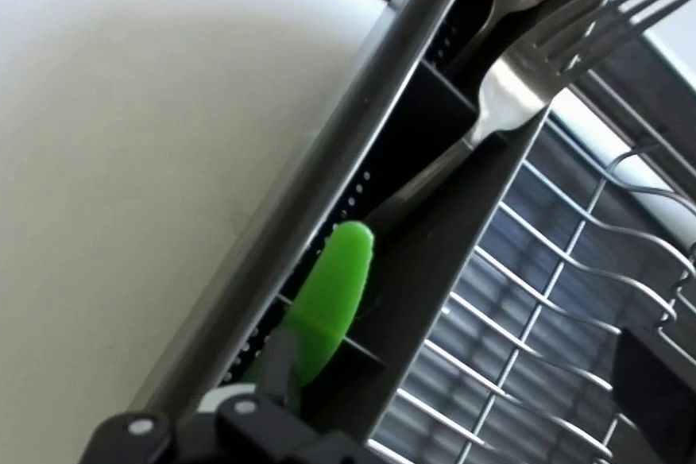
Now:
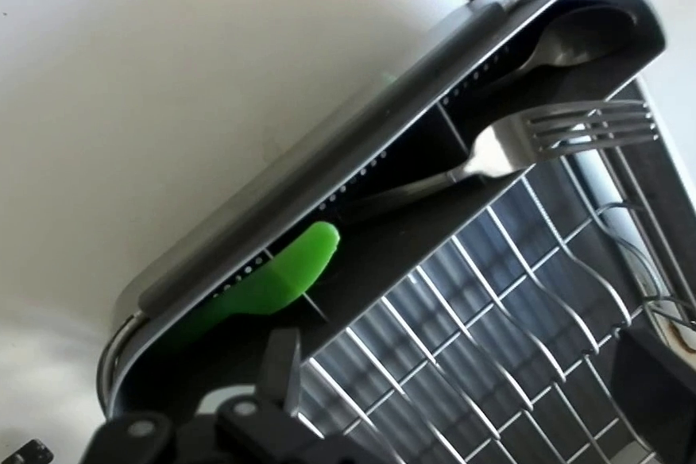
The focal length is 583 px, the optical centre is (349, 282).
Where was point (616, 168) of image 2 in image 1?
[611, 116]
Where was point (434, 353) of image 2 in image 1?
[498, 385]
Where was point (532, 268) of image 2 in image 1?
[566, 251]
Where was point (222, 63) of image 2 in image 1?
[155, 142]
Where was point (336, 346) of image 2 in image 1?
[390, 416]
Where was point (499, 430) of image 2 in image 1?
[604, 445]
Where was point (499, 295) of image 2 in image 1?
[543, 293]
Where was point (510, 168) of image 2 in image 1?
[532, 107]
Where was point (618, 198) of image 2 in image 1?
[624, 147]
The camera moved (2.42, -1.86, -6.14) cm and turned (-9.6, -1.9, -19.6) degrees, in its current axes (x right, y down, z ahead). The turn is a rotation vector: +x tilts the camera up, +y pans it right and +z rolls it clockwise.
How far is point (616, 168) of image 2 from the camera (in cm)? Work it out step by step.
Match in image 1: (611, 116)
Lens distortion: small
Corrected for the turn = (611, 116) rotated by (9.6, 1.9, 19.6) degrees = (709, 113)
Parallax in x = 709 − 616 = 93 px
Pixels from centre = 709 − 349 = 360 px
Depth = (focal length × move right − pixels from centre × move ahead) / parallax = (583 × 2.42 − 360 × (-6.14)) / 93 = (1410.86 − (-2210.4)) / 93 = 3621.26 / 93 = 38.9 cm
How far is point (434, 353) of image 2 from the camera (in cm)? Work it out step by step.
Match in image 1: (498, 385)
Lens distortion: small
Corrected for the turn = (498, 385) rotated by (9.6, 1.9, 19.6) degrees = (489, 335)
Parallax in x = 489 − 434 = 55 px
Pixels from centre = 489 − 349 = 140 px
Depth = (focal length × move right − pixels from centre × move ahead) / parallax = (583 × 2.42 − 140 × (-6.14)) / 55 = (1410.86 − (-859.6)) / 55 = 2270.46 / 55 = 41.3 cm
